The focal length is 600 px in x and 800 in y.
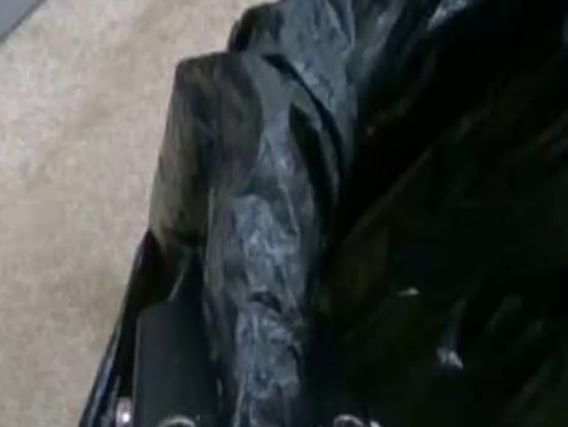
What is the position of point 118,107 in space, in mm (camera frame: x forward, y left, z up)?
(566, 160, 77)

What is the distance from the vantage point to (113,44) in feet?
1.98

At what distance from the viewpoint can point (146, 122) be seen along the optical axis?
0.56 m

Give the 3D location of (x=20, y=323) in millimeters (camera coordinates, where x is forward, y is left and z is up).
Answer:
(438, 208, -64)

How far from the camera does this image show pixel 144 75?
1.947 ft

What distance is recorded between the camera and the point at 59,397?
418 millimetres

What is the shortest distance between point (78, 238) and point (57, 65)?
162mm

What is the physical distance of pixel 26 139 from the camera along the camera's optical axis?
0.52 m

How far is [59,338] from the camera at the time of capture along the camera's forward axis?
0.44 m

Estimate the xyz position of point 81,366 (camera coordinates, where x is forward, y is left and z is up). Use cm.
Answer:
(43.3, 15.5, -8.8)

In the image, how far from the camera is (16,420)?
1.317 feet

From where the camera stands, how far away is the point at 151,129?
0.56 metres

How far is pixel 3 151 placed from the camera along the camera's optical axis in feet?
1.68
